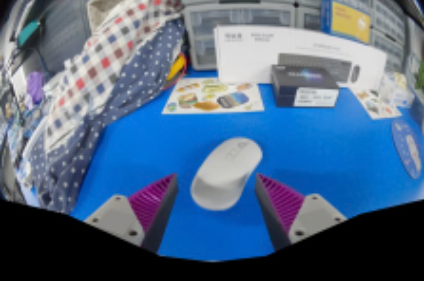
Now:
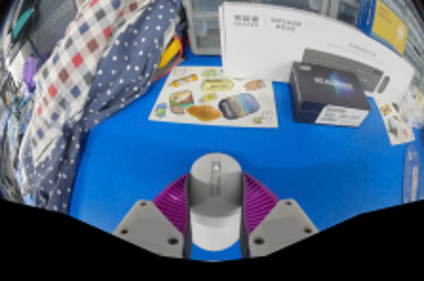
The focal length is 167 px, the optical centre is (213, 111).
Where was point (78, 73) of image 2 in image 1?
[105, 73]
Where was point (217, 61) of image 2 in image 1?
[214, 74]
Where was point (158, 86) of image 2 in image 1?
[168, 92]
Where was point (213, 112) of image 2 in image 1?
[213, 105]
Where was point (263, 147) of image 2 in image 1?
[253, 123]
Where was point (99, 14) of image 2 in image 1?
[124, 30]
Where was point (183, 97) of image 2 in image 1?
[189, 97]
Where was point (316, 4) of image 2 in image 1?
[286, 20]
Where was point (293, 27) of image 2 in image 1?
[268, 38]
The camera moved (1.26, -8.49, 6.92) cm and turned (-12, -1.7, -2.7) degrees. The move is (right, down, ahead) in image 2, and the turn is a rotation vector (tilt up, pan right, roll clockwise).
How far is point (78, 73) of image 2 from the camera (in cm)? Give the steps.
In image 1: (105, 73)
Lens distortion: too large to triangulate
Estimated depth: about 20.1 cm
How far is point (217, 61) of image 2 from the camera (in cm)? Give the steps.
In image 1: (214, 74)
Lens distortion: small
Corrected for the turn = (214, 74) rotated by (12, 1.7, 2.7) degrees = (222, 35)
Disparity in y = 35 - 61 = -26 px
Pixels from centre = 35 - 111 = -76 px
Depth = (focal length * move down - pixels from centre * move ahead) / disparity = (167 * (-8.49) - (-76) * 6.92) / (-26) = (-1417.83 - (-525.92)) / (-26) = -891.91 / (-26) = 34.3 cm
